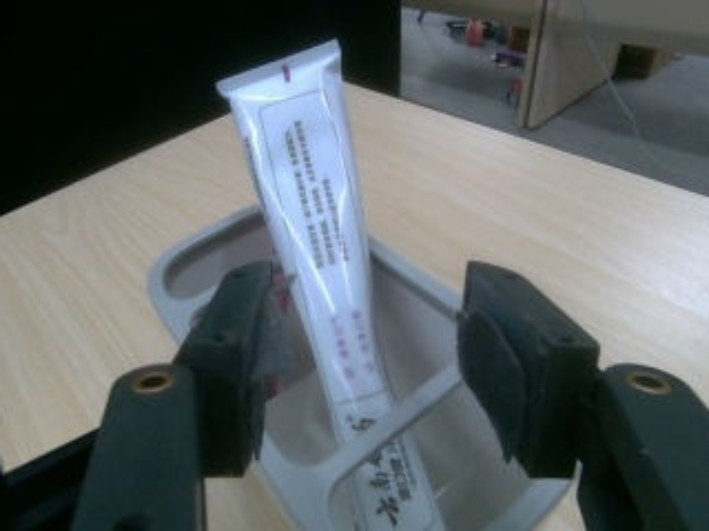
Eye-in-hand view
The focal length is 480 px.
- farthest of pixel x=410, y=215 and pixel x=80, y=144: pixel x=80, y=144
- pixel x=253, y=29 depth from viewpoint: 79.5cm
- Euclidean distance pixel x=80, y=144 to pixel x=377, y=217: 46.5cm
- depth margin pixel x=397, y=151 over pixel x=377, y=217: 7.0cm
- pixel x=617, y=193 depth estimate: 37.4cm
